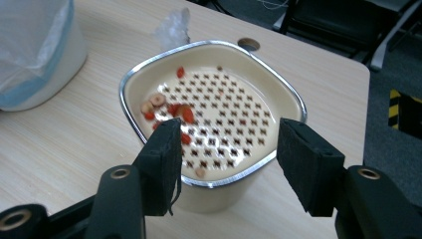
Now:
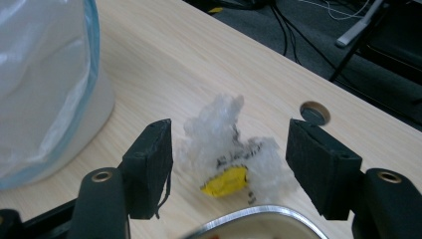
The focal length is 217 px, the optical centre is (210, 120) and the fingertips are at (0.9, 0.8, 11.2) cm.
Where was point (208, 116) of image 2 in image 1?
[166, 26]
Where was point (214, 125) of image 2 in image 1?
[171, 30]
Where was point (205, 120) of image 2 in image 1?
[164, 29]
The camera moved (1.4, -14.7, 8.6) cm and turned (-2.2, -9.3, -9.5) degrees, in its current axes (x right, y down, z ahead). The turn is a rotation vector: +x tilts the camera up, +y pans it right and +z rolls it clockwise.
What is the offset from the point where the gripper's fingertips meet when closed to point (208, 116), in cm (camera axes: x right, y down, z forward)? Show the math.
Same point in image 1: (166, 26)
Lens distortion: small
Without the rotation = (166, 26) rotated by (2.2, 9.3, 9.5) degrees = (218, 14)
Shift in y = 14 - 116 = -102 px
Pixels from centre = 14 - 120 = -106 px
Depth = (focal length × move down - pixels from centre × move ahead) / shift = (217 × (-14.7) - (-106) × 8.6) / (-102) = (-3189.9 - (-911.6)) / (-102) = -2278.3 / (-102) = 22.3 cm
Right of the camera = (x - centre x) × depth / focal length = (208 - 210) × 22.3 / 217 = -0.2 cm
Down from the camera = (y - centre y) × depth / focal length = (116 - 120) × 22.3 / 217 = -0.4 cm
From the fingertips = (right, down, depth) - fingertips = (-0.2, -0.4, 22.3) - (0.9, 0.8, 11.2) = (-1.1, -1.2, 11.1) cm
Between the fingers? no
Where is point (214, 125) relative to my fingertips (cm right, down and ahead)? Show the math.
Same point in image 1: (171, 30)
Lens distortion: small
Without the rotation = (171, 30) rotated by (2.2, 9.3, 9.5) degrees = (222, 19)
Shift in y = 19 - 125 = -106 px
Pixels from centre = 19 - 120 = -101 px
Depth = (focal length × move down - pixels from centre × move ahead) / shift = (217 × (-14.7) - (-101) × 8.6) / (-106) = (-3189.9 - (-868.6)) / (-106) = -2321.3 / (-106) = 21.9 cm
Right of the camera = (x - centre x) × depth / focal length = (214 - 210) × 21.9 / 217 = 0.4 cm
Down from the camera = (y - centre y) × depth / focal length = (125 - 120) × 21.9 / 217 = 0.5 cm
From the fingertips = (right, down, depth) - fingertips = (0.4, 0.5, 21.9) - (0.9, 0.8, 11.2) = (-0.5, -0.3, 10.7) cm
Between the fingers? no
